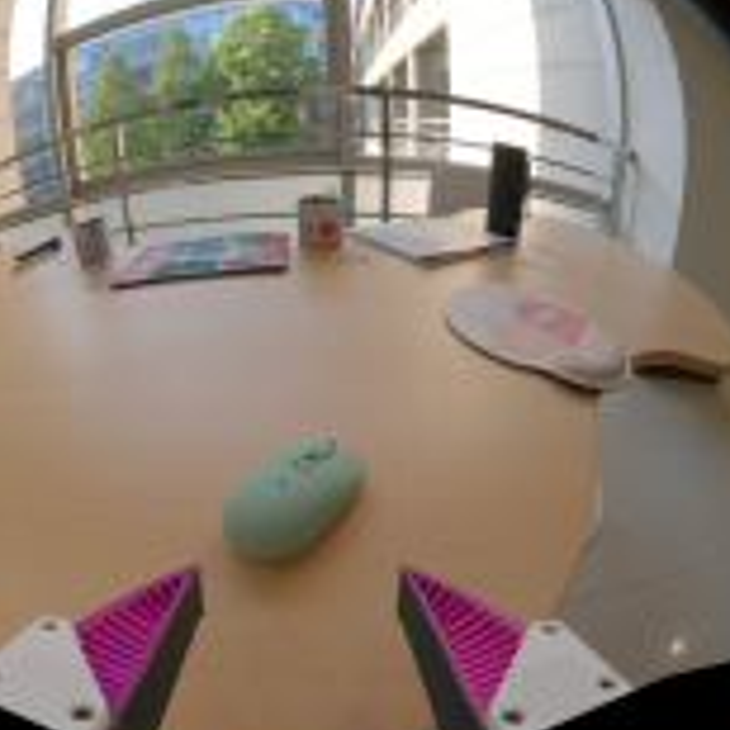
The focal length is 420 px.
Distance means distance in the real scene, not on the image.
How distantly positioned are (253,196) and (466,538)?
6.583ft

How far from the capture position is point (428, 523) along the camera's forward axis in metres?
0.246

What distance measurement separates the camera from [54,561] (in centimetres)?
18.7

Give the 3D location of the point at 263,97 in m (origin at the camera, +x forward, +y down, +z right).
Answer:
(1.588, -1.269, -0.404)

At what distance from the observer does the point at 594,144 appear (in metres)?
1.740

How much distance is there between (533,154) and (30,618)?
237.8cm

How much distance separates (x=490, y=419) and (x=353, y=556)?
0.171 m

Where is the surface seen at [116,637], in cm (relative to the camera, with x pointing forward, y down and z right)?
(7.5, 7.0, -6.3)

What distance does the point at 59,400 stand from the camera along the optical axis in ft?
1.058

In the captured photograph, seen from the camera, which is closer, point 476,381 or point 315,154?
point 476,381

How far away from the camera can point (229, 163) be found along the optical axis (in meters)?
1.805

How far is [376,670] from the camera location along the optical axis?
16.5 centimetres

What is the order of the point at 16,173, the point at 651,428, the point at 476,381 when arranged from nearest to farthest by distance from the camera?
the point at 476,381 → the point at 651,428 → the point at 16,173

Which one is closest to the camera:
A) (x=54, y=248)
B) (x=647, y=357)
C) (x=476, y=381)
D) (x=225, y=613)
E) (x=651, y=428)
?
(x=225, y=613)

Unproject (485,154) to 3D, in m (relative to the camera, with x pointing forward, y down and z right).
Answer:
(1.830, -1.071, 0.641)

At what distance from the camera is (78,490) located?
0.785ft

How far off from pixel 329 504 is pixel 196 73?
2.075m

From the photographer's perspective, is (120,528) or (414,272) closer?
(120,528)

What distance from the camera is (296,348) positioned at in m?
0.409

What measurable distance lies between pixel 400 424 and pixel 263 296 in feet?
0.908

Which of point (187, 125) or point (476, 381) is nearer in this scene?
point (476, 381)

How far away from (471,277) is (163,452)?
491 millimetres

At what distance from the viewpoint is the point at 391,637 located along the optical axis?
18.2cm
